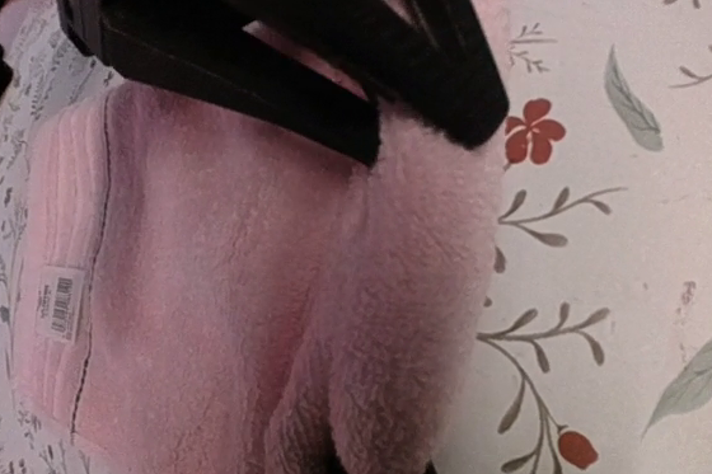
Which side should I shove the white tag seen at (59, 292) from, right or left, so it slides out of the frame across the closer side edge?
Right
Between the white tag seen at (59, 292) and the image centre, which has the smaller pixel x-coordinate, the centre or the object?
The object
